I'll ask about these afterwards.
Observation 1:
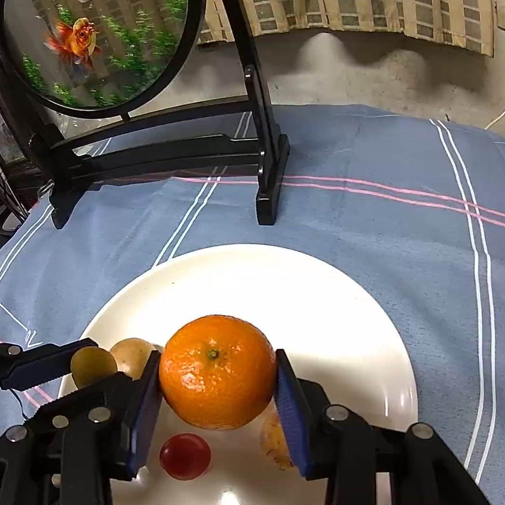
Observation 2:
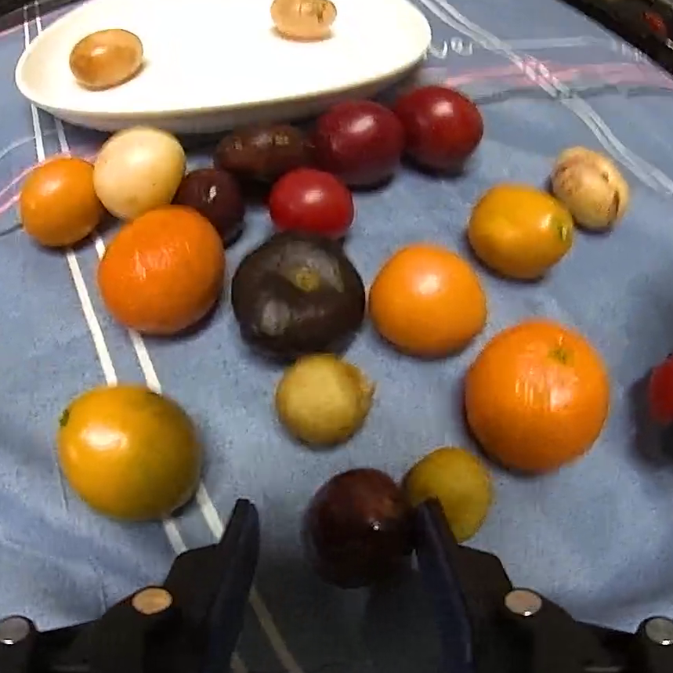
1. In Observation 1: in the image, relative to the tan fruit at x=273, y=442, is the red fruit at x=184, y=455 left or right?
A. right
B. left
B
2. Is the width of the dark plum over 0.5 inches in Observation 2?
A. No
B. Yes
B
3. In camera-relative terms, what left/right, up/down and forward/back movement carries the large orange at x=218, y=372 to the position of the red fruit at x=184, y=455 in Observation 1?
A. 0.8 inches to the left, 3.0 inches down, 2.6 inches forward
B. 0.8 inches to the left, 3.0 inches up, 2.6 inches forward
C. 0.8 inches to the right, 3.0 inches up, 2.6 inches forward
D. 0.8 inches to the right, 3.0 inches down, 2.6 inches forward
A
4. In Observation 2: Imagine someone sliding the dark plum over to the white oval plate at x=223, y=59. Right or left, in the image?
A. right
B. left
B
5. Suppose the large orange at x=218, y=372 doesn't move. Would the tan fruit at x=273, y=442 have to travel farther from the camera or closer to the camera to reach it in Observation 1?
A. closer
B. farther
A
